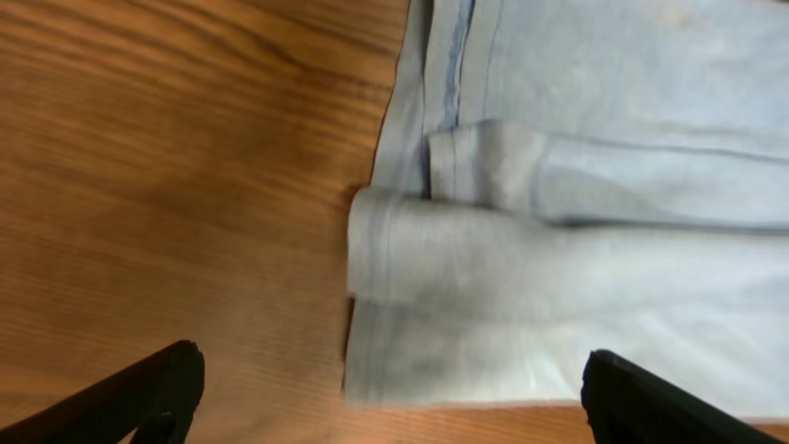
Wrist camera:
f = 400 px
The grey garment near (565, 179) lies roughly 0.104m from the fingertips.
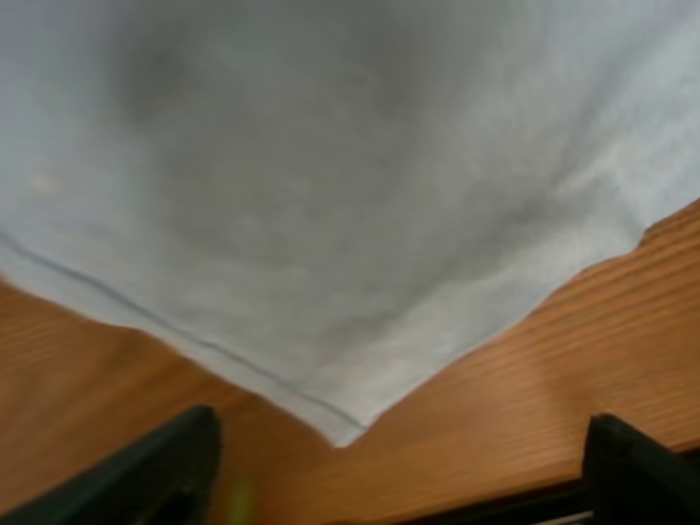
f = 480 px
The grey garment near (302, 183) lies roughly 0.077m from the fingertips.
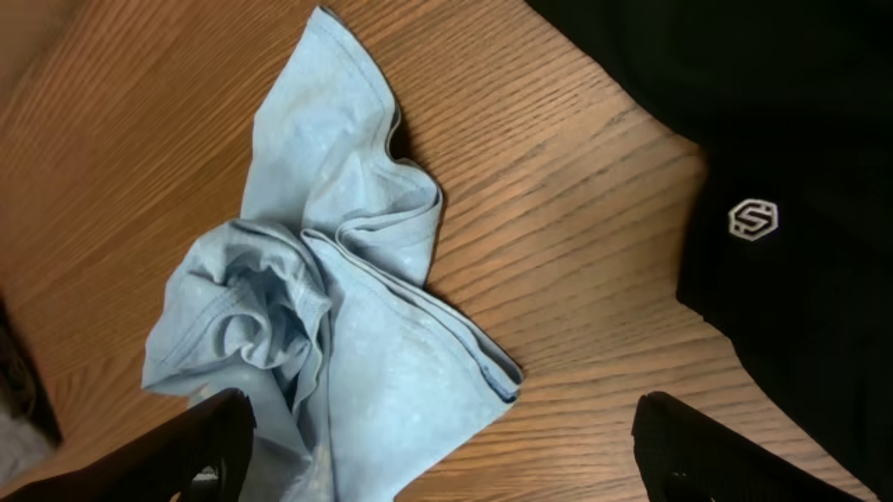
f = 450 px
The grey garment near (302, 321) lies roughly 0.213m from the fingertips.
